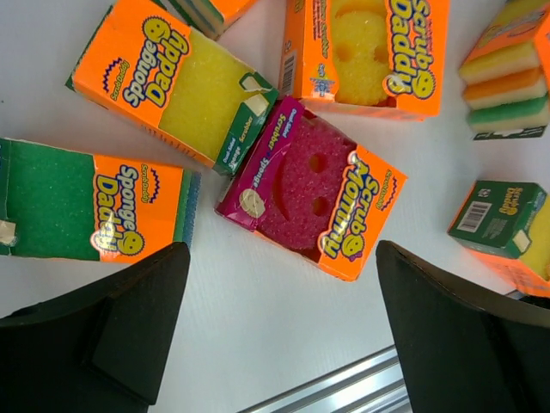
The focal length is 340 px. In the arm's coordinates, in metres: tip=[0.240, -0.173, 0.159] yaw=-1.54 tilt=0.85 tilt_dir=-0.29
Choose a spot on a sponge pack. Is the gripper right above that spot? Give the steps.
Sponge pack: at (310, 189)
Going straight down, the gripper lands at: (235, 223)
Gap right in the picture ≈ 0.060 m
Gap up in the picture ≈ 0.024 m
Picture right, in the arm's axes = (cos(yaw), sin(yaw)) = (cos(-1.54), sin(-1.54)) = (0.031, -1.000)
Picture up, in the arm's axes = (-sin(yaw), cos(yaw)) = (1.000, 0.031)
Move = gap right · picture right + gap up · picture up = 0.060 · (0.031, -1.000) + 0.024 · (1.000, 0.031) = (0.026, -0.059) m
Target = tip + move = (0.240, -0.173) + (0.026, -0.059) = (0.266, -0.232) m
Length of the move = √(0.026² + (-0.059)²) = 0.064 m
Lined up (within 0.02 m)? 0.064 ≥ 0.02, so no
